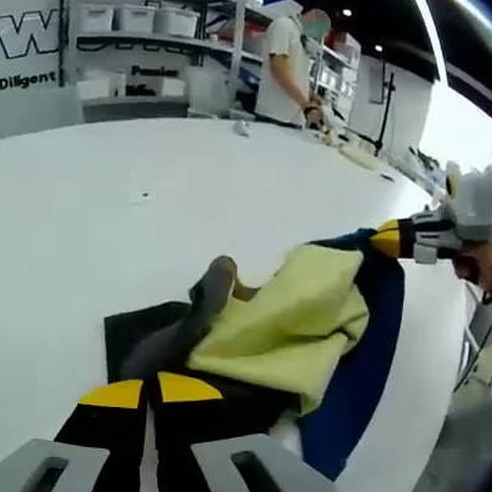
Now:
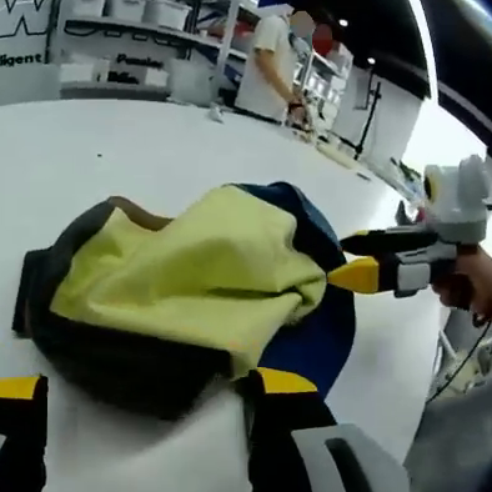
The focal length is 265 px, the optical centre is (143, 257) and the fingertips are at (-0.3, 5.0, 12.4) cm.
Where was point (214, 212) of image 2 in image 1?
[298, 274]
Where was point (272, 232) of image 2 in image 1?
[342, 283]
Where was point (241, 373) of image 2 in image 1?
[307, 410]
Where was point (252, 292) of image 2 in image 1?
[314, 337]
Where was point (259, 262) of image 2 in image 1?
[327, 312]
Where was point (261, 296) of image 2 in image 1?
[317, 339]
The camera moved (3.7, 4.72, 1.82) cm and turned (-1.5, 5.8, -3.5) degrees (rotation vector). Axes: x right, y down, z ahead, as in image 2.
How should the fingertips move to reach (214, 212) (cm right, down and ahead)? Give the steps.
In image 1: (298, 274)
Lens distortion: too large to triangulate
Depth ≈ 18.2 cm
Right of the camera ≈ 5.1 cm
Down from the camera ≈ -3.2 cm
From the fingertips = (right, down, depth) - fingertips = (5.1, -3.2, 18.2) - (-0.3, 5.0, 12.4) = (5.4, -8.2, 5.8) cm
Between the fingers? no
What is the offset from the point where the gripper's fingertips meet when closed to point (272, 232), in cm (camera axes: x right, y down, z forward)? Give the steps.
In image 1: (342, 283)
Lens distortion: too large to triangulate
Depth ≈ 18.8 cm
Right of the camera ≈ 10.1 cm
Down from the camera ≈ -1.9 cm
From the fingertips = (right, down, depth) - fingertips = (10.1, -1.9, 18.8) - (-0.3, 5.0, 12.4) = (10.4, -6.9, 6.4) cm
Between the fingers? no
